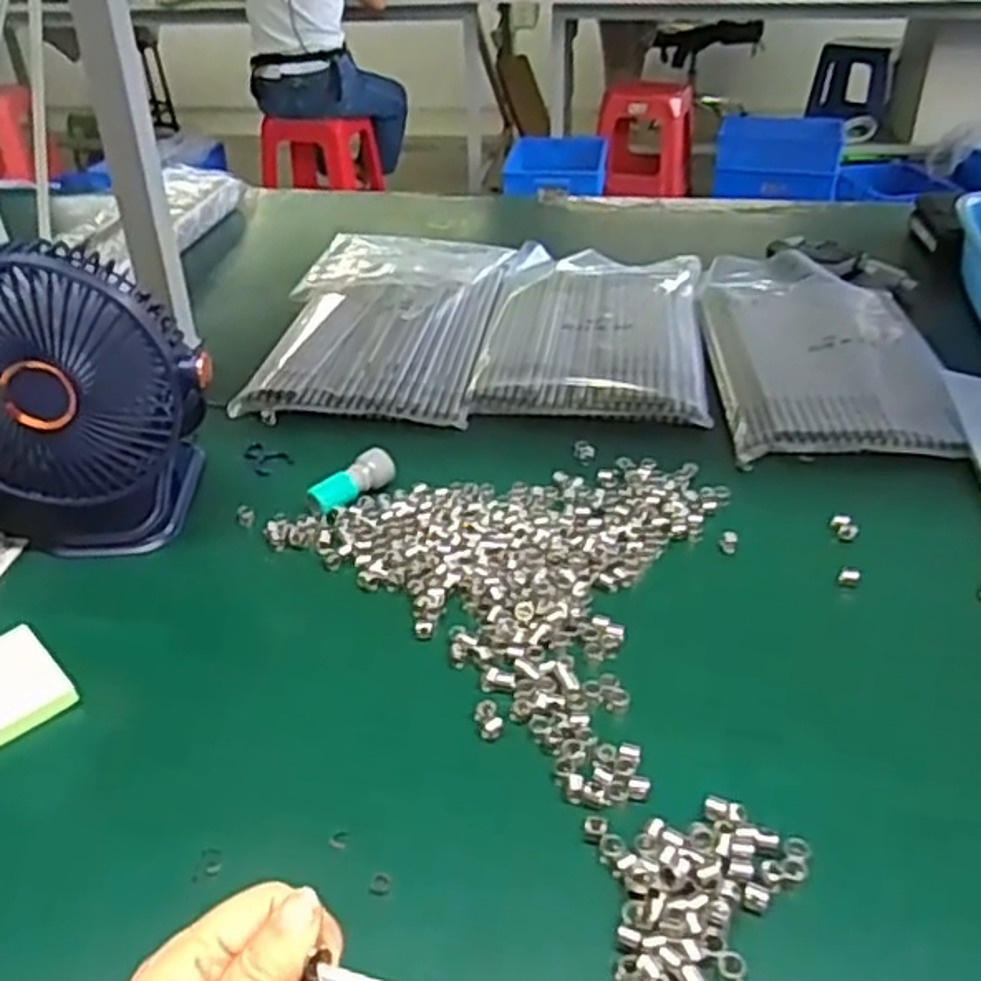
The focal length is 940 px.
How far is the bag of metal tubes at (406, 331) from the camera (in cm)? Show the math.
Endpoints: (227, 412), (548, 254)
Real size ≈ 31.6 cm
Size in pixels = √((548 - 227)² + (412 - 254)²) = 358 px
Distance = focal length · real size / size in pixels = 940 · 31.6 / 358 = 83.0 cm
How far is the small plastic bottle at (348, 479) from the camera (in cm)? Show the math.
Endpoints: (317, 507), (392, 457)
Real size ≈ 5.9 cm
Size in pixels = √((392 - 317)² + (507 - 457)²) = 90 px
Distance = focal length · real size / size in pixels = 940 · 5.9 / 90 = 61.6 cm
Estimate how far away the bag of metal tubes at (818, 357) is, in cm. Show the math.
Endpoints: (714, 259), (969, 457)
Real size ≈ 26.7 cm
Size in pixels = √((969 - 714)² + (457 - 259)²) = 323 px
Distance = focal length · real size / size in pixels = 940 · 26.7 / 323 = 77.7 cm
